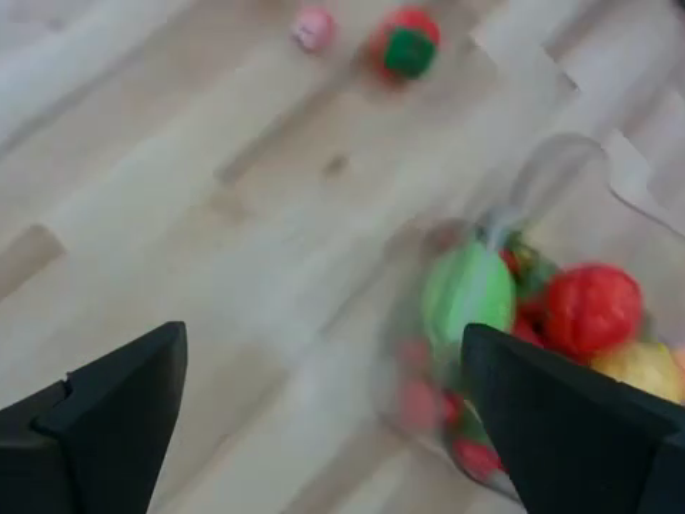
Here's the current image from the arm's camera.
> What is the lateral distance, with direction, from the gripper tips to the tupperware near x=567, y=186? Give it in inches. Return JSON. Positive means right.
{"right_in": 7.8}
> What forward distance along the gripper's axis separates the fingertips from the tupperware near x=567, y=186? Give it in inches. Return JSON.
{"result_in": 9.6}
